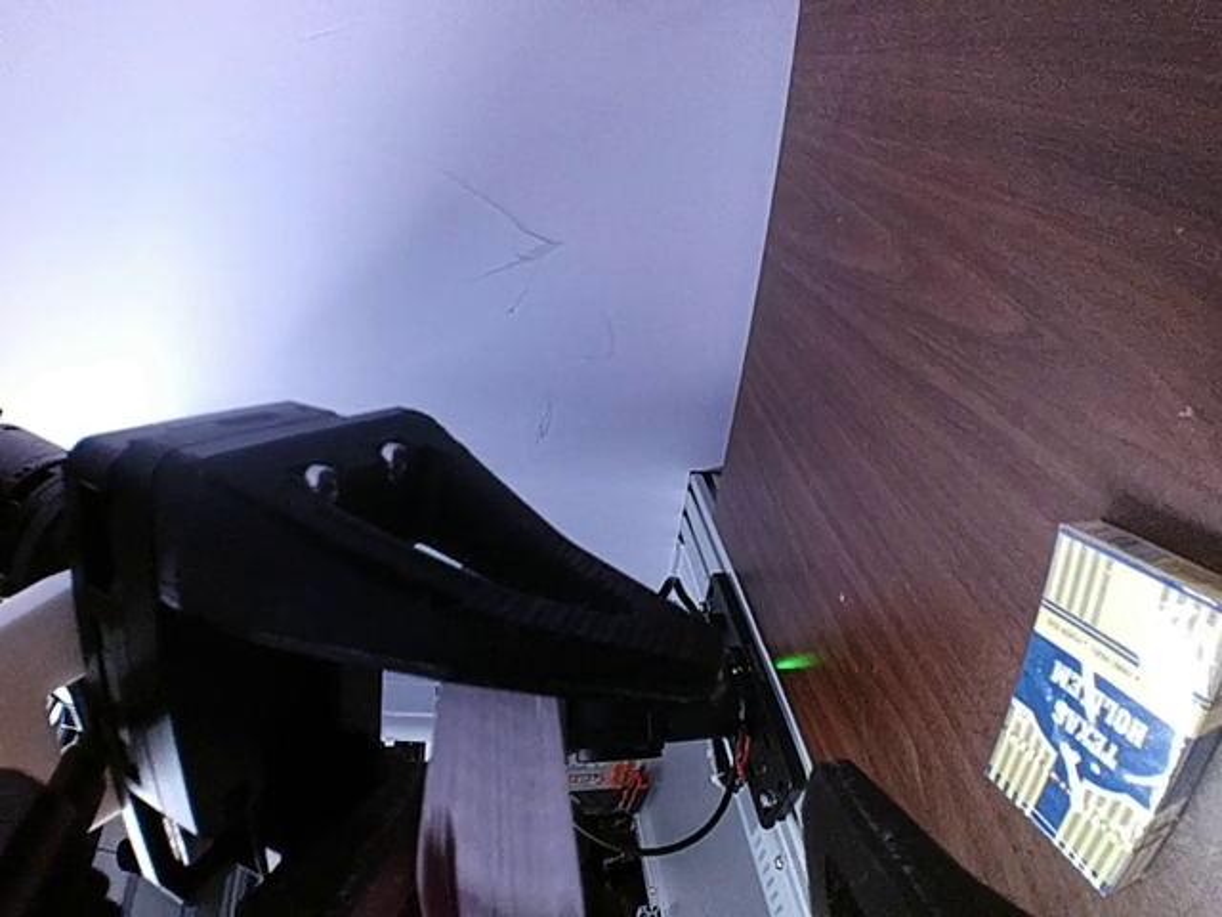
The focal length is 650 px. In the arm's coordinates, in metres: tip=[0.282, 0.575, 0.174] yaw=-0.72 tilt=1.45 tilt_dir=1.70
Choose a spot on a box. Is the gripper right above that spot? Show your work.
Box: pixel (1110, 734)
Where the gripper would land: (631, 801)
Offset right in the image ≈ -0.021 m, ignoring height (the point only appears right of the landing spot because of the viewpoint)
Offset up in the image ≈ -0.011 m, ignoring height (the point only appears above the landing spot because of the viewpoint)
Image right, in the arm's axes = (cos(yaw), sin(yaw)) = (cos(-0.72), sin(-0.72)) = (0.752, -0.659)
Image up, in the arm's axes = (-sin(yaw), cos(yaw)) = (0.659, 0.752)
Move = offset right * image right + offset up * image up = -0.021 * (0.752, -0.659) + (-0.011) * (0.659, 0.752) = (-0.023, 0.006) m
Target = tip + move = (0.282, 0.575) + (-0.023, 0.006) = (0.259, 0.581) m
Distance to move = sqrt((-0.023)^2 + 0.006^2) = 0.024 m
Lined up (within 0.02 m)? 0.024 >= 0.02, so no
